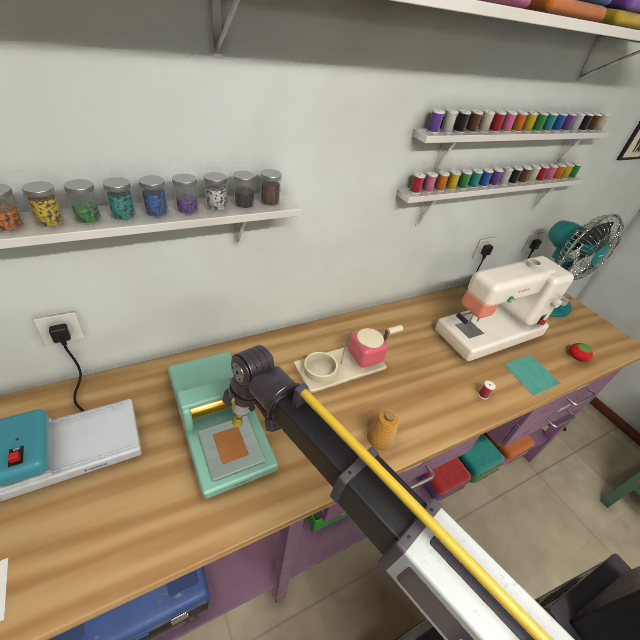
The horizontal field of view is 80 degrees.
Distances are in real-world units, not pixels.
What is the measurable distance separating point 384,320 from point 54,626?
42.98 inches

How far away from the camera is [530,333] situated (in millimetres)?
1303

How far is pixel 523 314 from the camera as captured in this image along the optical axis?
51.14 inches

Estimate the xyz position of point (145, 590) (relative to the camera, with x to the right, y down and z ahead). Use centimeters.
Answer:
(-31.4, 48.7, 69.0)

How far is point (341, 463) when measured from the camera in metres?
0.59

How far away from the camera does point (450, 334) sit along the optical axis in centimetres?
125.5

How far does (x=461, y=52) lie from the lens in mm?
917

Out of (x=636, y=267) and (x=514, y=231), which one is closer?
(x=514, y=231)

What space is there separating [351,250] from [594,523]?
1709 mm

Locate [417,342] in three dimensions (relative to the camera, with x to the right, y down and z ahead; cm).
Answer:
(32.4, 7.5, 127.2)

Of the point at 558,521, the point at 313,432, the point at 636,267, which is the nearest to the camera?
the point at 313,432

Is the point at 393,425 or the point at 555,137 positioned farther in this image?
the point at 555,137

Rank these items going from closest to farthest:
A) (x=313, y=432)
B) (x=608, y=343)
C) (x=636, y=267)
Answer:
(x=313, y=432) < (x=608, y=343) < (x=636, y=267)

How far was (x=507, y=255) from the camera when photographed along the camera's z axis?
1.59 metres

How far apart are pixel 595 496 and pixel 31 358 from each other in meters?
2.34

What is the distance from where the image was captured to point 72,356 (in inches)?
36.93

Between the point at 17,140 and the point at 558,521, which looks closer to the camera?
the point at 17,140

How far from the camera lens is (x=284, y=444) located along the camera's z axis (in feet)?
3.06

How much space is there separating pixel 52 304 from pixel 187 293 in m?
0.29

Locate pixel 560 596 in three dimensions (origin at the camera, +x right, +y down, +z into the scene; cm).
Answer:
(42.7, 49.1, 68.0)

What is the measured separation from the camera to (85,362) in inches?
39.03

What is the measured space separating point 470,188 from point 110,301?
105.7 cm

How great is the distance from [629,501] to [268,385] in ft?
6.89
